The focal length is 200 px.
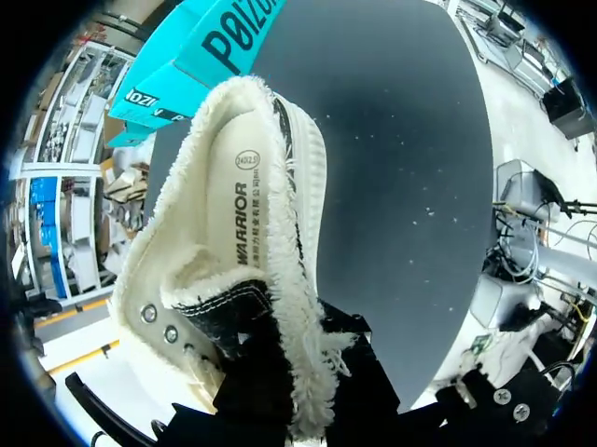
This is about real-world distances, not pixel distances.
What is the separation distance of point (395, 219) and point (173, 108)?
410mm

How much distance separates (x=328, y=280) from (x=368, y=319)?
80mm

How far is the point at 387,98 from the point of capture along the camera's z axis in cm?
20.9

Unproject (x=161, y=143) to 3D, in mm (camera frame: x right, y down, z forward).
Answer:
(-333, -200, 342)

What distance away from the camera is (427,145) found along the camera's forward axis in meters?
0.20

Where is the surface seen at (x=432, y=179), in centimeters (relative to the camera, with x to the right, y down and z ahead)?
(16.0, -6.2, 20.3)

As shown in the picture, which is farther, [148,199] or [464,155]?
[148,199]

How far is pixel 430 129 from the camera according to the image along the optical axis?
196 mm

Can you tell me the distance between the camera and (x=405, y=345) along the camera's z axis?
22.4 cm

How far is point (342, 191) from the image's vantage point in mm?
238

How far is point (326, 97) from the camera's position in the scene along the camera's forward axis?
233 mm

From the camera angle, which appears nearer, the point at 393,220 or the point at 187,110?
the point at 393,220

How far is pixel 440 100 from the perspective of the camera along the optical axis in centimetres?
18.4

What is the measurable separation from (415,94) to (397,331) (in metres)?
0.33

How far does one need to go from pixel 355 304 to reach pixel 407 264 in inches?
3.31

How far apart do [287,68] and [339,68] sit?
0.09 meters

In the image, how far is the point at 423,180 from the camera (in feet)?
0.68

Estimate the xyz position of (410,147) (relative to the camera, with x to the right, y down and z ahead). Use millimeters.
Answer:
(135, -103, 208)

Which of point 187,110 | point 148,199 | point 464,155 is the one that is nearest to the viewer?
point 464,155

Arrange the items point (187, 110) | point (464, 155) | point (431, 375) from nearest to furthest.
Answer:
point (464, 155)
point (431, 375)
point (187, 110)

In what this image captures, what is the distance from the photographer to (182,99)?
22.4 cm

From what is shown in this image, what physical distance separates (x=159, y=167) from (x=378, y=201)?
0.45 meters

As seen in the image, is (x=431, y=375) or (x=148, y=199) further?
(x=148, y=199)
